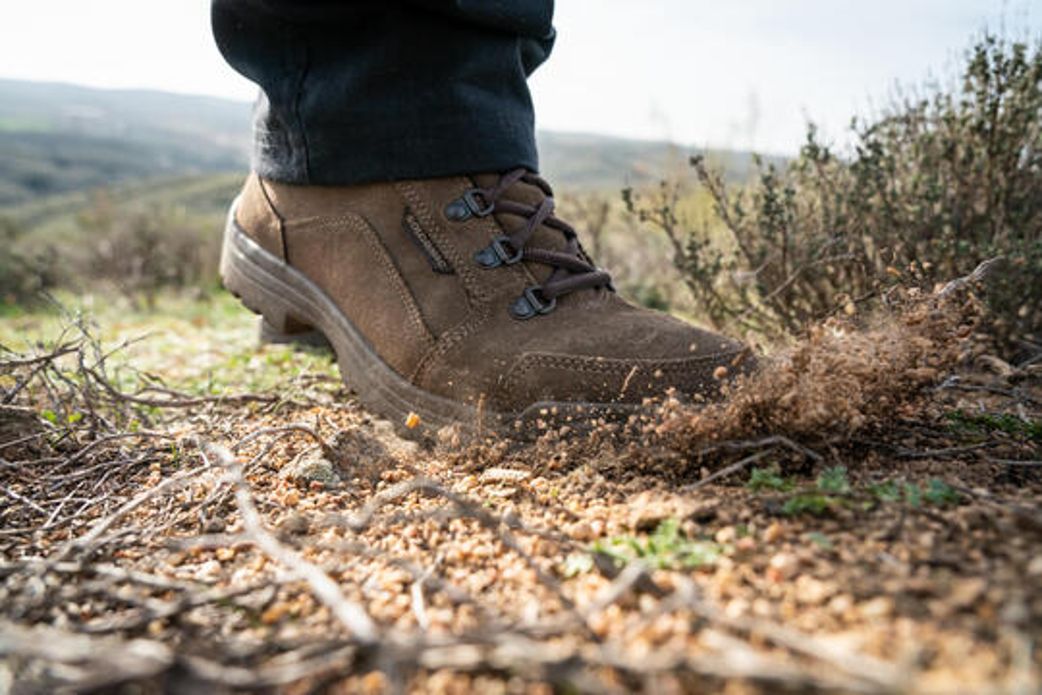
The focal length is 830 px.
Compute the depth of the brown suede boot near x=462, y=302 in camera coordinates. ~432 millimetres
